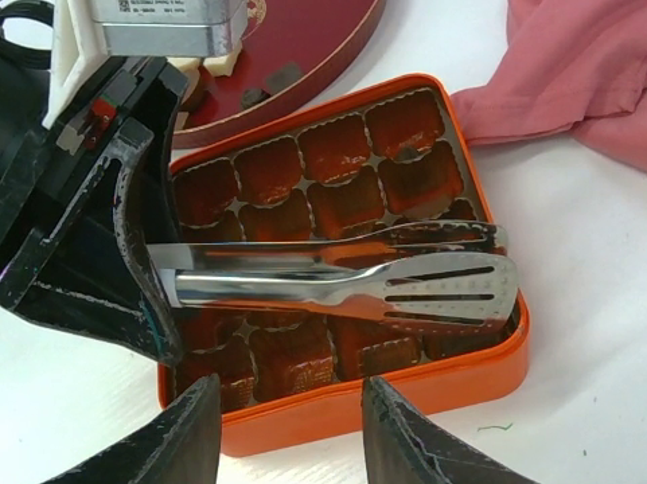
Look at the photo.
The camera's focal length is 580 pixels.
is the gripper right of the orange tin seen at (355,166) Answer: no
What distance along the pointing axis separates the jaws from the orange tin seen at (355,166)? A rough figure will do. Use a full sentence. Answer: Along where the gripper points, the separation between its tips and the orange tin seen at (355,166) is 223 mm.
